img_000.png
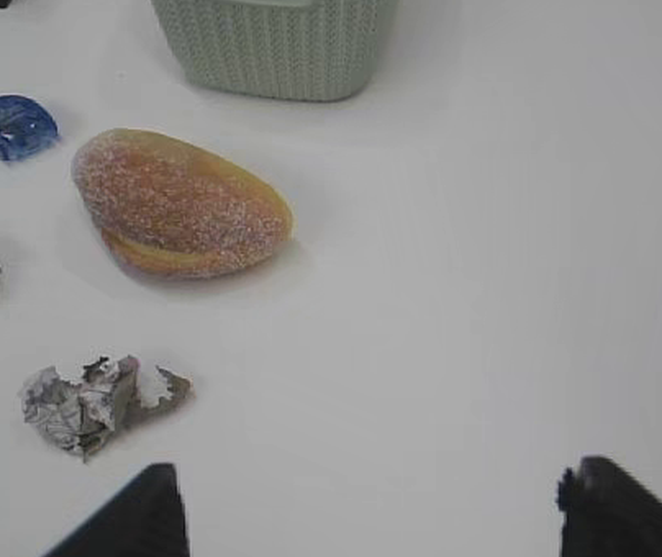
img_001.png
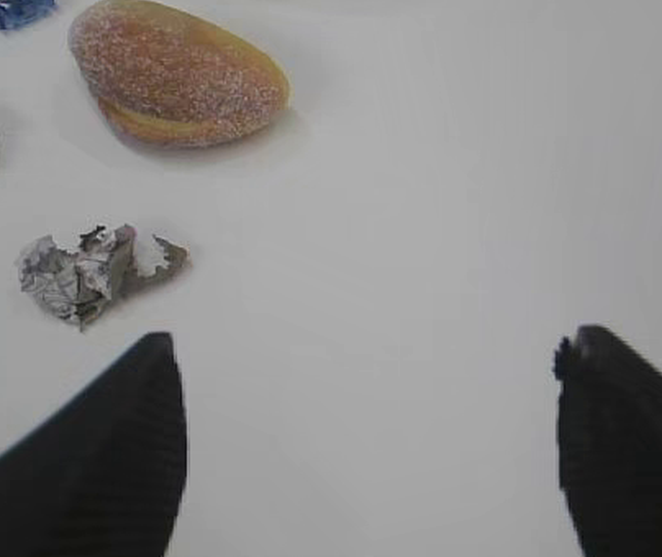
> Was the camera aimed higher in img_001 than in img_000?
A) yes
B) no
B)
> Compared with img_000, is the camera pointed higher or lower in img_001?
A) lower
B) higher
A)
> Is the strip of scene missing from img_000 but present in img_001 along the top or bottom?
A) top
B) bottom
B)
